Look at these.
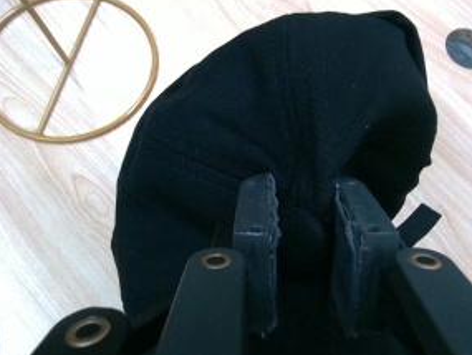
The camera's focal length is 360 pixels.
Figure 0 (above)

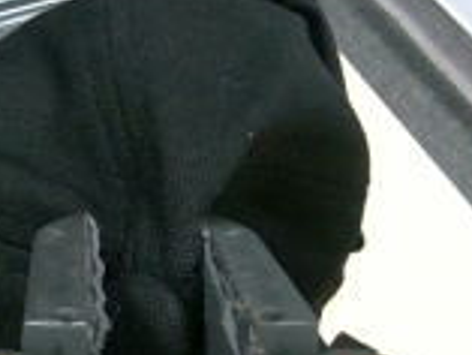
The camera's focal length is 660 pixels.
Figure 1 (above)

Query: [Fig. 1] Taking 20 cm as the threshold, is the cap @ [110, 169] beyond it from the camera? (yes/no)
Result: No
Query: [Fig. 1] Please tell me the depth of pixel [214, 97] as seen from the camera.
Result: Approx. 12.5 cm
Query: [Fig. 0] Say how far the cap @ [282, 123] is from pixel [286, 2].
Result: Approx. 31.3 cm
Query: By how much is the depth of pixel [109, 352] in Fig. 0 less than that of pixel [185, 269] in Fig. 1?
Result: 4.6 cm
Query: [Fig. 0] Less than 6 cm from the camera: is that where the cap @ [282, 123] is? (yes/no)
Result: No
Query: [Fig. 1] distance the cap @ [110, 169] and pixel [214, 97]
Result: Approx. 2.4 cm
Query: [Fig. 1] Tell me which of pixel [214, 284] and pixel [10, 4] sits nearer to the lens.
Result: Pixel [214, 284]
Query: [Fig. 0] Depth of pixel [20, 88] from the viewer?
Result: Approx. 34.1 cm
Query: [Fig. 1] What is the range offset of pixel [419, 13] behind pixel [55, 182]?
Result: Approx. 161.7 cm
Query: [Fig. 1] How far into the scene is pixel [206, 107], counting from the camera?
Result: Approx. 12.2 cm
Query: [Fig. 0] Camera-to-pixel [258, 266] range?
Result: Approx. 7.8 cm
